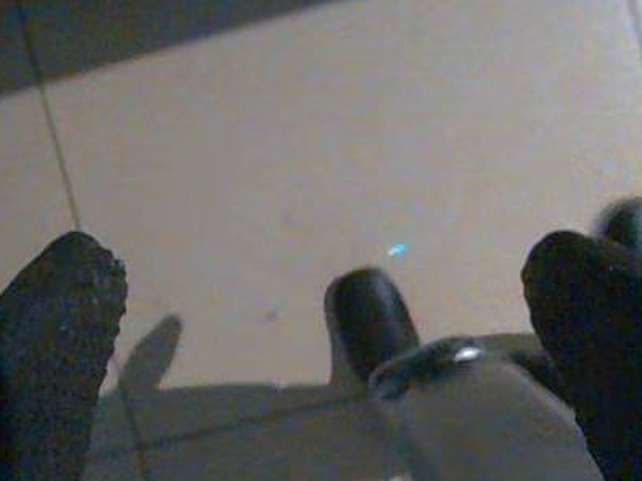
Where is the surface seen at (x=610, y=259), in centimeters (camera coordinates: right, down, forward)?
(3.8, 0.2, 8.8)

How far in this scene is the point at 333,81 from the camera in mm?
614

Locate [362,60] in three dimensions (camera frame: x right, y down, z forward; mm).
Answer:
(39, -170, 612)

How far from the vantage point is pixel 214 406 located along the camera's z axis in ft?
2.098

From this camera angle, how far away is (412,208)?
0.624m

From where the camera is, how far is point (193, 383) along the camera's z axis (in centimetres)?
63.8

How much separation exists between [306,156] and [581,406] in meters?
0.540

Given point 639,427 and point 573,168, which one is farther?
point 573,168

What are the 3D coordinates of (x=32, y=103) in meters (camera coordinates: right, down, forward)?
(-0.285, -0.135, 0.614)

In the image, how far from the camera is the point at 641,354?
7.9 centimetres

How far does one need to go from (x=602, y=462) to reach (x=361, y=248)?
540 millimetres

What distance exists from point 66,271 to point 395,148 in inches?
21.76

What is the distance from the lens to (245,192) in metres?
0.624

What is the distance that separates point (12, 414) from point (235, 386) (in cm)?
59.0

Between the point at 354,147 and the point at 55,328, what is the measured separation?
557 millimetres

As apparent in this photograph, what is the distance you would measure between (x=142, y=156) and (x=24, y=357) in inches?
22.77

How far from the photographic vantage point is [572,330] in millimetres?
95

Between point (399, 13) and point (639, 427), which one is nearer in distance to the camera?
point (639, 427)

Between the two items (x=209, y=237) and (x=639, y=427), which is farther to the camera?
(x=209, y=237)

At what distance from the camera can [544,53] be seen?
2.010 feet

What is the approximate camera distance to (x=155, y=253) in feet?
2.063
